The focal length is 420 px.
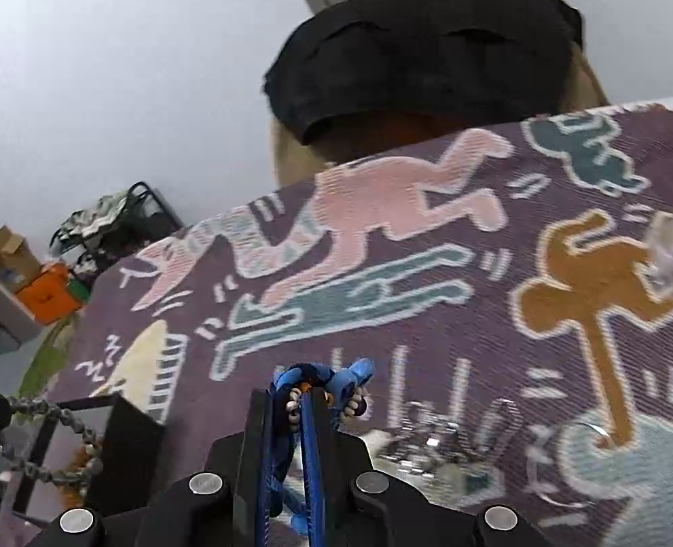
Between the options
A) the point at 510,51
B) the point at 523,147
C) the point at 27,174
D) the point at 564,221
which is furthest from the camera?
the point at 27,174

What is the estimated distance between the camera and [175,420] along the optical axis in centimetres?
31.6

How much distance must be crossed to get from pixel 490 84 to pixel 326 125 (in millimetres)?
238

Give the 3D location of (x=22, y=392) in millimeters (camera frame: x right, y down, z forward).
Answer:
(-1799, 677, 1845)

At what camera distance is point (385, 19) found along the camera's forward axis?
524 mm

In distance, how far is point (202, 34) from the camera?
1.363 m

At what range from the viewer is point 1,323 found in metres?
2.183

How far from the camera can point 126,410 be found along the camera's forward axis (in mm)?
277

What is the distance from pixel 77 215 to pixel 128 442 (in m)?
1.885

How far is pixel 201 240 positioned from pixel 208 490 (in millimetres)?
442

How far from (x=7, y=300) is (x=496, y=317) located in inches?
112.72

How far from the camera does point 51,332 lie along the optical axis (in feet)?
7.118

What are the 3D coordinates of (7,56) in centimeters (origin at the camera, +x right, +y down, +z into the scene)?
(-143.7, -102.9, 126.3)

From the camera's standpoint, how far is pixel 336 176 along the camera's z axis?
1.374ft

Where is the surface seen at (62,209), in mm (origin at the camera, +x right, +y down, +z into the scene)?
(-1440, -364, 1868)

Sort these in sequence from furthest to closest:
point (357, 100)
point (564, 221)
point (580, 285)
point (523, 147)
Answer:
point (357, 100) → point (523, 147) → point (564, 221) → point (580, 285)

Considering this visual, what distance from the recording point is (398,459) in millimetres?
228

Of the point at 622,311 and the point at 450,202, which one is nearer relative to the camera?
the point at 622,311

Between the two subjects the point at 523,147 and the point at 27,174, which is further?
the point at 27,174

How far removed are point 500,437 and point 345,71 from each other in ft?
1.639

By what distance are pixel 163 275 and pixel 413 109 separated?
40.7 centimetres

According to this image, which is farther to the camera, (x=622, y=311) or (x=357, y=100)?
(x=357, y=100)

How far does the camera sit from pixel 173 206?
6.239 feet
